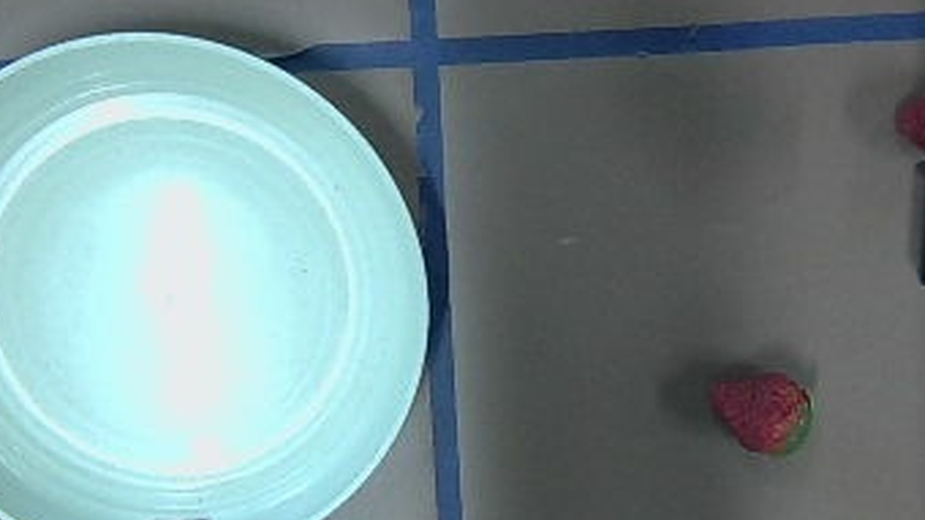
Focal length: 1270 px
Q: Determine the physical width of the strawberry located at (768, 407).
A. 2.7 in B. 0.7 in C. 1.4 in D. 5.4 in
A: C.
